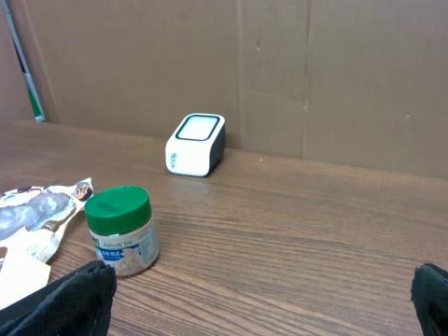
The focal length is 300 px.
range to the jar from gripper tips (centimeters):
26.5
